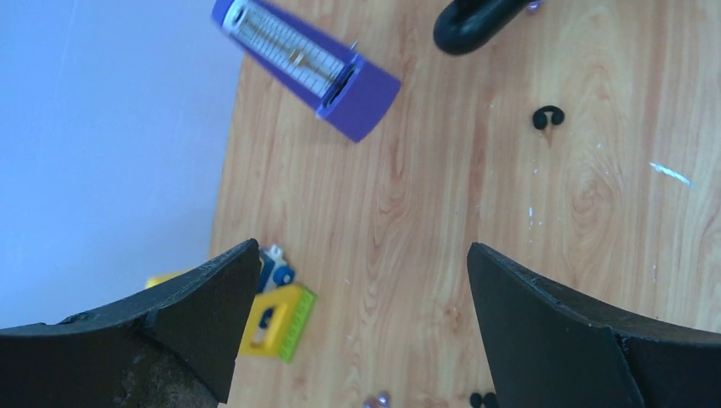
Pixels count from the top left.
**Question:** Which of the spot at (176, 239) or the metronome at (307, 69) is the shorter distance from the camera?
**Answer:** The metronome at (307, 69)

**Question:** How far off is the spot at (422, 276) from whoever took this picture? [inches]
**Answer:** 15.3 in

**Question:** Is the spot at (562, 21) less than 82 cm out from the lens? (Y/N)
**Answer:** Y

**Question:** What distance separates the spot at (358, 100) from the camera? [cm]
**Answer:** 41.7 cm

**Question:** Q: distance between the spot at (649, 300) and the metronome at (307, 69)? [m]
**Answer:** 0.364 m

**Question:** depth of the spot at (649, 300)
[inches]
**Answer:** 11.0 in

